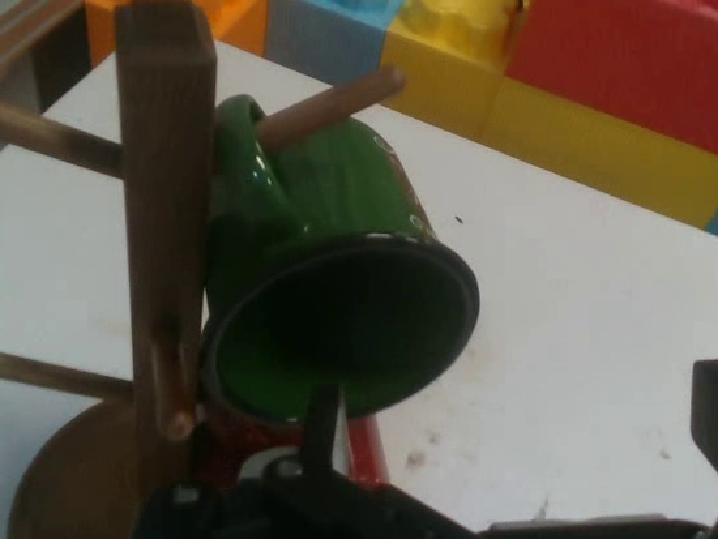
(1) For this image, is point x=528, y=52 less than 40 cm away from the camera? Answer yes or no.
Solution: no
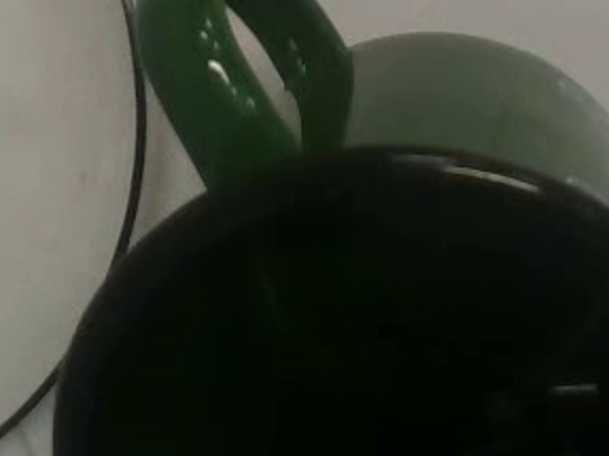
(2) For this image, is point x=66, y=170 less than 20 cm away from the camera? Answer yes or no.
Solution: no
